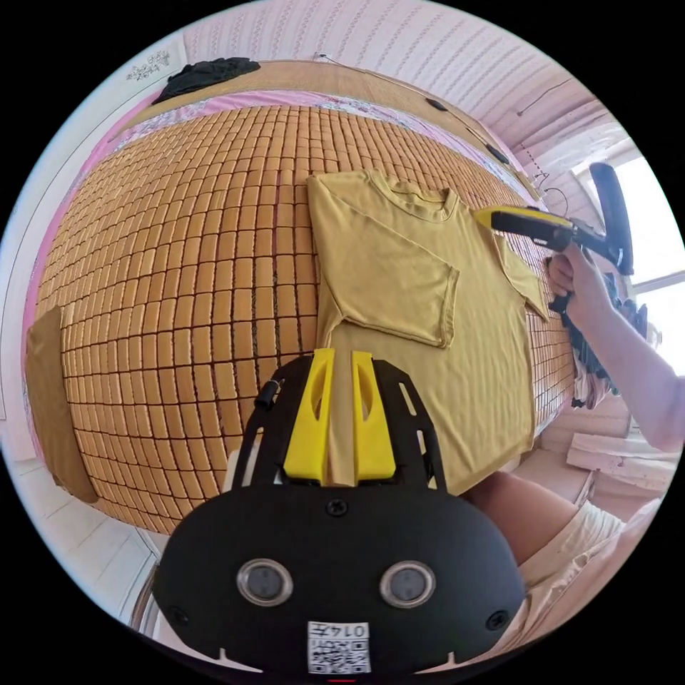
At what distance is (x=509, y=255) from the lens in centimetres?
35.0

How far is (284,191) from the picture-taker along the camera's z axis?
21.3 cm

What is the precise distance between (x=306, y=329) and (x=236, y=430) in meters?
0.131

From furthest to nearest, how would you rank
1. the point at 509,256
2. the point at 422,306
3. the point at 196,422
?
the point at 509,256, the point at 422,306, the point at 196,422

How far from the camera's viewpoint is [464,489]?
27.2 cm

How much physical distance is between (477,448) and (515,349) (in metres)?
0.207

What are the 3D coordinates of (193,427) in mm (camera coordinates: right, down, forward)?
(-162, 82, 168)

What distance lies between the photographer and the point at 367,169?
0.836 feet

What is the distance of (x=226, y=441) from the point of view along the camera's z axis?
0.581ft

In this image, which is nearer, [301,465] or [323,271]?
[301,465]

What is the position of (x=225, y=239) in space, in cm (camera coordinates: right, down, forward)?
(-14.3, -13.1, 19.2)

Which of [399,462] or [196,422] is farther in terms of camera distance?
[196,422]

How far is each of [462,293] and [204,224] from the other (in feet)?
1.256

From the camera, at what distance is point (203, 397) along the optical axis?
0.174 m

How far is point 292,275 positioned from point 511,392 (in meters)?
0.419

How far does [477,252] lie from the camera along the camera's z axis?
31.2 cm

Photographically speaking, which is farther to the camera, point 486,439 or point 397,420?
point 486,439

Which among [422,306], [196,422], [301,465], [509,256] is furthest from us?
[509,256]

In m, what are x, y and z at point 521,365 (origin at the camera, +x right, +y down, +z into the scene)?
(0.359, 0.032, 0.317)

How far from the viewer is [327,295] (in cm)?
21.6

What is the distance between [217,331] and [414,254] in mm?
271

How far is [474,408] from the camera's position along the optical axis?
0.266 meters

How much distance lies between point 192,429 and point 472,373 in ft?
1.229
